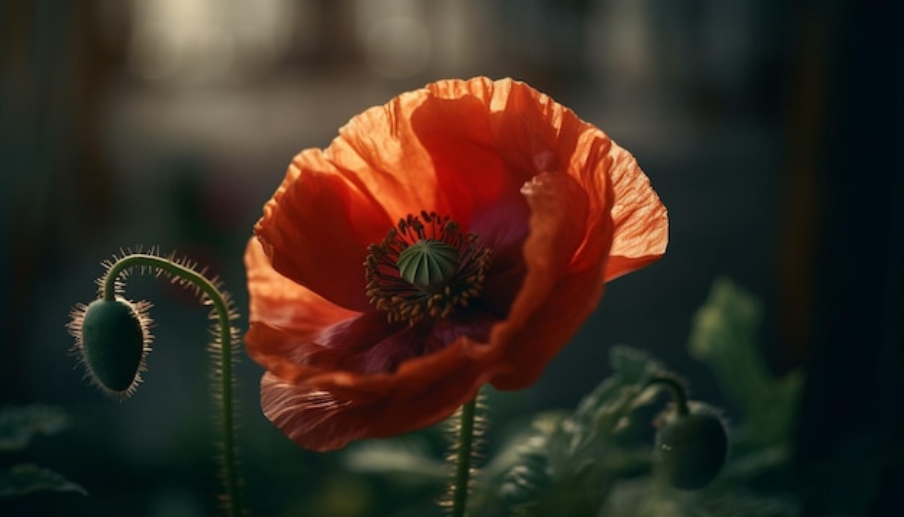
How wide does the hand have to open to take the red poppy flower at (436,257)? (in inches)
about 3.1in
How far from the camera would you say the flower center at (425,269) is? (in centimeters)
about 32.6cm
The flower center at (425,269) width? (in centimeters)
about 2.5cm
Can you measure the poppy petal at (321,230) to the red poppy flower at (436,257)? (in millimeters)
about 24mm
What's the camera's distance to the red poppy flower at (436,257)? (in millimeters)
about 326mm
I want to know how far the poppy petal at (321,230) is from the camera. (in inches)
about 13.1in
